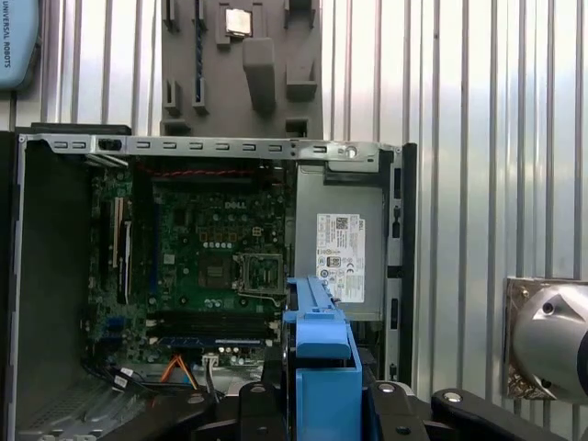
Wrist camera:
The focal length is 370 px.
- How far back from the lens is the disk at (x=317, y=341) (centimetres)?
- Measured from the camera, the disk at (x=317, y=341) is 12.4 centimetres away.
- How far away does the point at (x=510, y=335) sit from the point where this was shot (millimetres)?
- The camera sees the point at (x=510, y=335) at a depth of 479 millimetres.
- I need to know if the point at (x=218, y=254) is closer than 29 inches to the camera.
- Yes.
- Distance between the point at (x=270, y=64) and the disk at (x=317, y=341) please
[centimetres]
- The straight-line distance between the point at (x=270, y=64) and the disk at (x=317, y=341) is 28.3 centimetres.
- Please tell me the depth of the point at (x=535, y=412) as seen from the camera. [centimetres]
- From the viewpoint of this photo, the point at (x=535, y=412) is 48.7 centimetres away.
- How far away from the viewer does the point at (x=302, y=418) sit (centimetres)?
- The camera sees the point at (x=302, y=418) at a depth of 11.7 centimetres.
